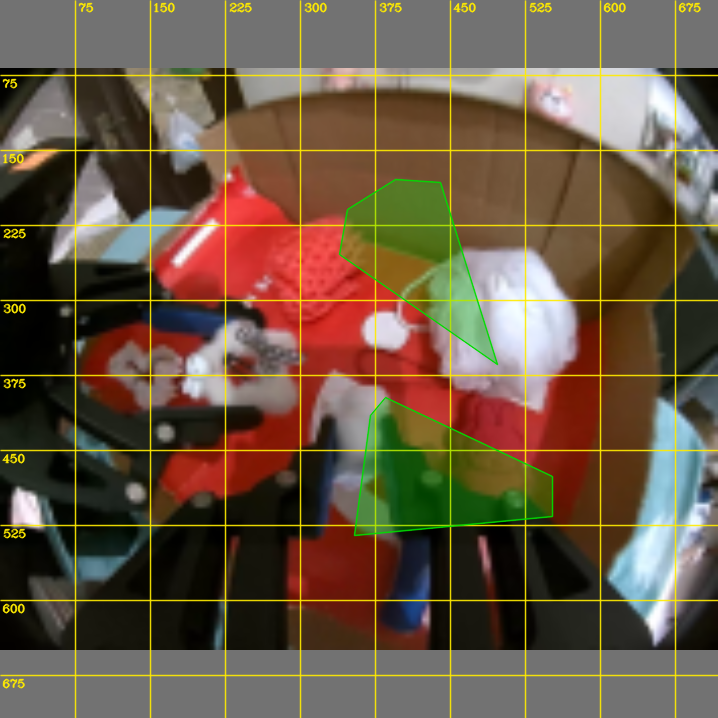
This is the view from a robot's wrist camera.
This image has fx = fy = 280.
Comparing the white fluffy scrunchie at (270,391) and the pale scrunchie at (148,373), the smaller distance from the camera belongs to the white fluffy scrunchie.
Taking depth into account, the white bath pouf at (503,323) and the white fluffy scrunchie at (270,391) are 11.5cm apart.
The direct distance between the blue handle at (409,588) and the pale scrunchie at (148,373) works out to 22.9cm.
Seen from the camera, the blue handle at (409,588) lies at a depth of 9.5cm.
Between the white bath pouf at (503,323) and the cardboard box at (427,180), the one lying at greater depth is the cardboard box.
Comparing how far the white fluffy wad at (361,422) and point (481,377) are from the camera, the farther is point (481,377).
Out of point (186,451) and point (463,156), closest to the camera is point (463,156).
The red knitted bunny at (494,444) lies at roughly 11.7cm from the camera.
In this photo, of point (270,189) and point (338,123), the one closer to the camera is point (338,123).
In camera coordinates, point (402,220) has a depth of 19.3cm.
